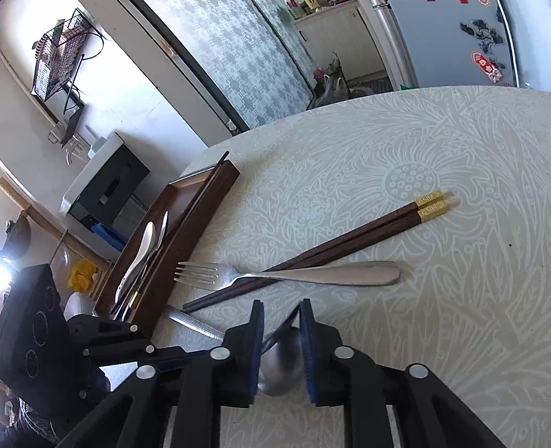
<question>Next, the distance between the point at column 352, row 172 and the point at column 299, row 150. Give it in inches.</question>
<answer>3.9 in</answer>
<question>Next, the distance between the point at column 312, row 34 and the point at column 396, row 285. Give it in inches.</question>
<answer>82.2 in</answer>
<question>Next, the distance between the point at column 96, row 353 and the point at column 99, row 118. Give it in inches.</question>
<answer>41.3 in</answer>
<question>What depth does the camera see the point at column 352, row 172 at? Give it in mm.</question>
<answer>Estimated at 217 mm.</answer>
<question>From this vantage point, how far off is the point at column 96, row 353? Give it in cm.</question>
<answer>13.3 cm or so.</answer>
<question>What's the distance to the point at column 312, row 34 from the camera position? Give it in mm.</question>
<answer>Around 1514 mm.</answer>
